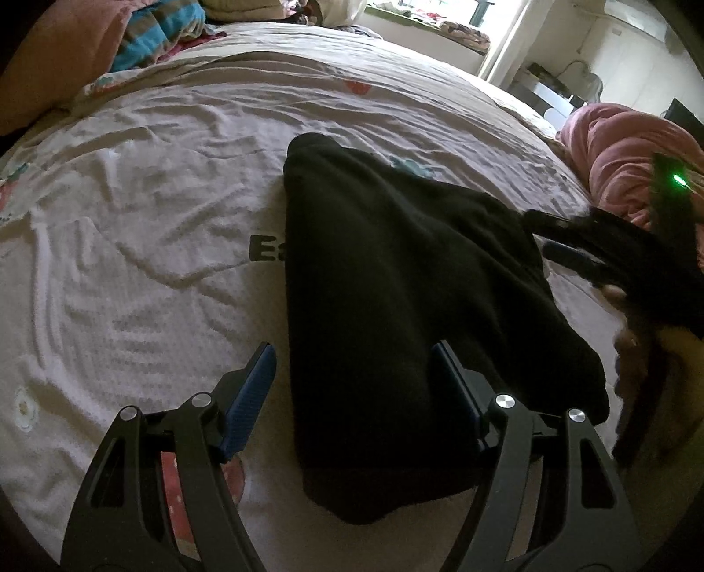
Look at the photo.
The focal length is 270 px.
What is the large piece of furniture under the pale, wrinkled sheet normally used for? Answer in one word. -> Sleeping
farther from camera: the bed near x=145, y=185 or the black garment near x=396, y=282? -> bed
Along the optical axis, what's the offset from the point at x=403, y=269 to the point at x=270, y=133? (Unit: m) -> 0.113
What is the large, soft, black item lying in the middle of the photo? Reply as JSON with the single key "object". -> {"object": "folded black cloth or garment"}
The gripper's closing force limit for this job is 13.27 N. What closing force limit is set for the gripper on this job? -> The gripper's closing force limit is 13.27 N.
How far off is the black garment near x=396, y=282 from the point at x=403, y=269? (Unit: m) -> 0.012
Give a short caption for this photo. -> Grippers near dark fabric on a bed
For this image, determine the depth of the point at x=409, y=381. (Unit: m) -> 0.101
